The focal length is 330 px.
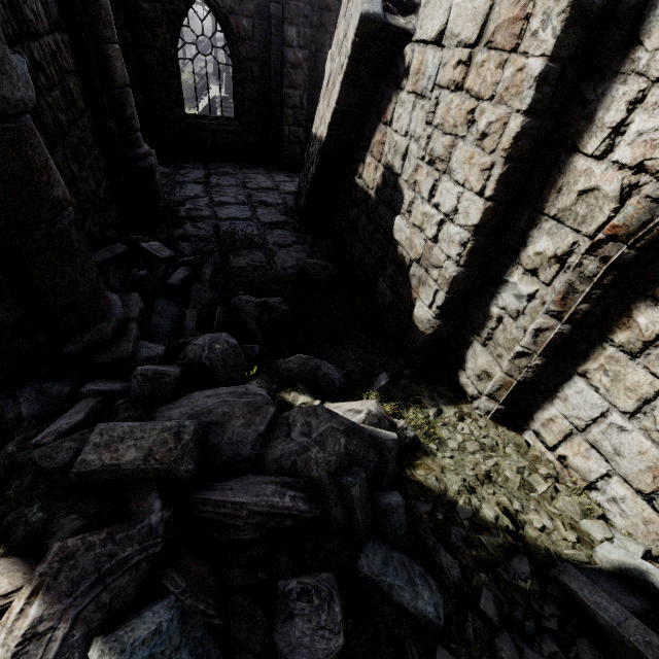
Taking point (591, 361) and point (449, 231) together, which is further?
point (449, 231)

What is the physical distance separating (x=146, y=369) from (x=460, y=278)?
3.05 m

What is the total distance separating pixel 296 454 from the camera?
7.47ft

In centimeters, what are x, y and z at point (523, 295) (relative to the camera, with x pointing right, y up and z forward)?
(180, 32, 306)

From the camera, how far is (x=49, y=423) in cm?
244

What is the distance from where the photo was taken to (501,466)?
10.5 ft

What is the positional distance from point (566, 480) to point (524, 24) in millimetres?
3773

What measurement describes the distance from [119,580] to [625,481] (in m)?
3.57

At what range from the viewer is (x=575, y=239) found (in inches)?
101

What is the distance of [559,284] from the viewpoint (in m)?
2.70

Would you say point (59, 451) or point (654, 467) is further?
point (654, 467)

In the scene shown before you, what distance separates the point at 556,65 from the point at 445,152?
1.10m

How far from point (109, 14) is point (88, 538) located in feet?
25.1

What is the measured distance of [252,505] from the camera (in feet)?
6.31

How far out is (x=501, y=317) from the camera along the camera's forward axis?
10.9 feet

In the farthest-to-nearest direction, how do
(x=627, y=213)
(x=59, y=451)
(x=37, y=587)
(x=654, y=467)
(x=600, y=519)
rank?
(x=600, y=519)
(x=654, y=467)
(x=627, y=213)
(x=59, y=451)
(x=37, y=587)

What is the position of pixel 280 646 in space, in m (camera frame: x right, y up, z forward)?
(-0.23, -1.51, 1.57)

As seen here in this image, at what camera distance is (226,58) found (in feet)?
70.6

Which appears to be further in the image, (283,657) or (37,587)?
(283,657)

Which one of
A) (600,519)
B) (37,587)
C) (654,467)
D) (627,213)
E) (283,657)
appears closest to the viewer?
(37,587)

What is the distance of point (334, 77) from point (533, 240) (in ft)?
14.6

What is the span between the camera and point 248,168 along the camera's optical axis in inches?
425

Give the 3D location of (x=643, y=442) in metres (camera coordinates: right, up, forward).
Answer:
(2.41, -0.87, 2.54)
